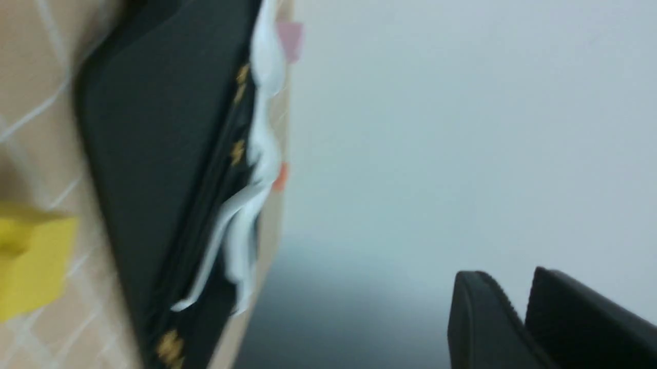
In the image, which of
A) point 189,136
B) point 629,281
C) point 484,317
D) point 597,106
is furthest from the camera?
point 629,281

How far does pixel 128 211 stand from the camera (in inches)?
11.83

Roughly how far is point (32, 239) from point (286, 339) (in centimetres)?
110.4

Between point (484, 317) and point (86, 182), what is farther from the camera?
point (86, 182)

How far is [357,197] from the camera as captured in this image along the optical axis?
2.840 ft

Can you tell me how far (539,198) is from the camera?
76.2cm

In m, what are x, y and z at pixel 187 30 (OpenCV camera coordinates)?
(-0.097, -0.109, 0.316)

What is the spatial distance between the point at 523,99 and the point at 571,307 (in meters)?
0.62

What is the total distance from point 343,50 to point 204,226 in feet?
1.19

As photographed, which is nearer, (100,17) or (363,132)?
(100,17)

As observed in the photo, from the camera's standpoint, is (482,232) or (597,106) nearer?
(597,106)

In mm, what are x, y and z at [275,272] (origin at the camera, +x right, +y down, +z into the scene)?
(-129, 193, 1078)

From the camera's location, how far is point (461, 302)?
4.22 inches

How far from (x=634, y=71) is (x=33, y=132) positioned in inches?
25.79

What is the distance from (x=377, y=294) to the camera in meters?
1.03

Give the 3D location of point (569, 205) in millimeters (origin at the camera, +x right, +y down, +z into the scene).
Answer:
(388, 25, 756)

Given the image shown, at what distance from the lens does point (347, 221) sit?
36.00 inches

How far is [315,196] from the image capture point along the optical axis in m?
0.89

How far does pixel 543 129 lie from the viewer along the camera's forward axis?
26.64 inches

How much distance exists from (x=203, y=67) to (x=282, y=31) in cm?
26.7

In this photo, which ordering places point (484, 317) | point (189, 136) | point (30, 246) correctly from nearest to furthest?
point (484, 317) < point (30, 246) < point (189, 136)

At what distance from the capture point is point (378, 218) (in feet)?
2.91

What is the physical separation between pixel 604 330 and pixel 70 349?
0.32 m
